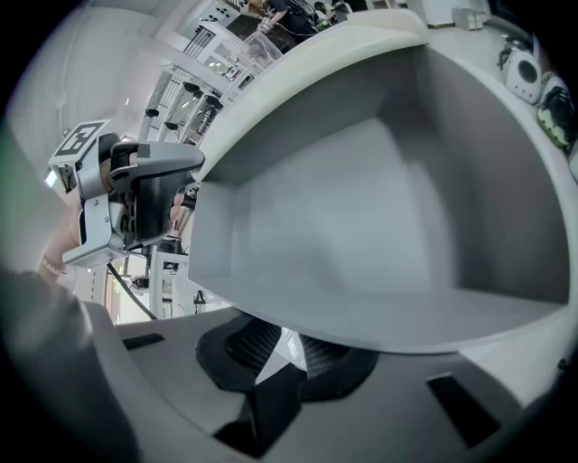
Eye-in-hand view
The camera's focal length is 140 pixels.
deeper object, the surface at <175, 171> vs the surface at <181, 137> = the surface at <181, 137>
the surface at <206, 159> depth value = 13.7 cm
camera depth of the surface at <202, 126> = 238.4 cm
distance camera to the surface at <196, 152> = 12.9 cm
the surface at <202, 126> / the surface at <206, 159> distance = 379.1 cm
